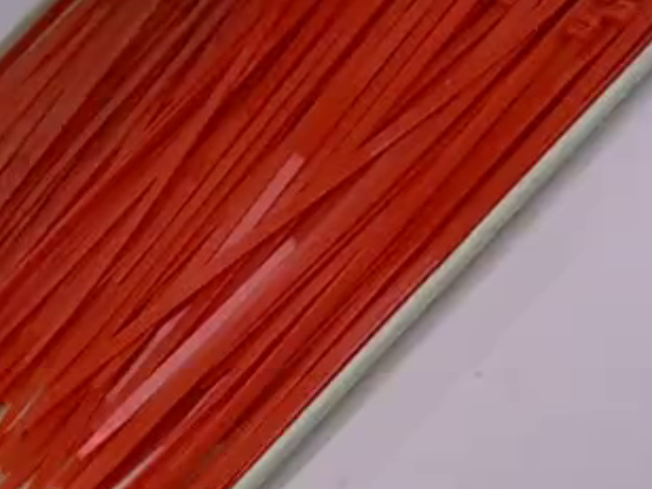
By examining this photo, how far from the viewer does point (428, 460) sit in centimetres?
24.5

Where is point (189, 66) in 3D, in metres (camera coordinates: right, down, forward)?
(-0.056, -0.072, 0.347)

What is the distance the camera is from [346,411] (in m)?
0.262

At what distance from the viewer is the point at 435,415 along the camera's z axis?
0.251m

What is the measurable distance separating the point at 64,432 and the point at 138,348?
0.130ft

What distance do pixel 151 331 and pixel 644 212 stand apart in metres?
0.168

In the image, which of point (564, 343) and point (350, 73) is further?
point (350, 73)

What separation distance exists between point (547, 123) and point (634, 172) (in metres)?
0.032

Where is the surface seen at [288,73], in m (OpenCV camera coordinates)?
(-0.014, -0.064, 0.322)

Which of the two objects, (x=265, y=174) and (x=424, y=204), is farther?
(x=265, y=174)

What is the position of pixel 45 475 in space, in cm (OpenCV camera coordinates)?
(-9.8, 8.1, 28.5)

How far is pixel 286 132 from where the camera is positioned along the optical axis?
0.311 m

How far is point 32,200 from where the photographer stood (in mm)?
348

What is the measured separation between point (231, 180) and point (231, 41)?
68mm

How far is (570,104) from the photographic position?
10.70 inches

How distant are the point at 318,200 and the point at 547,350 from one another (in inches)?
3.70

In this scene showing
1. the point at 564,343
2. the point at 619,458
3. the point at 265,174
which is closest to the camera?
the point at 619,458

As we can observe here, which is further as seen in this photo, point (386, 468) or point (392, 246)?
point (392, 246)

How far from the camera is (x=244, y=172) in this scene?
308 millimetres

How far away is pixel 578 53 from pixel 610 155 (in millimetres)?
36

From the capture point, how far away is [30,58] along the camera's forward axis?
396 mm

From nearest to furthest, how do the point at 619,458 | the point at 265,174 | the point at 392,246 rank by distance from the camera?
the point at 619,458 < the point at 392,246 < the point at 265,174

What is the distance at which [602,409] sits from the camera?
23.3cm
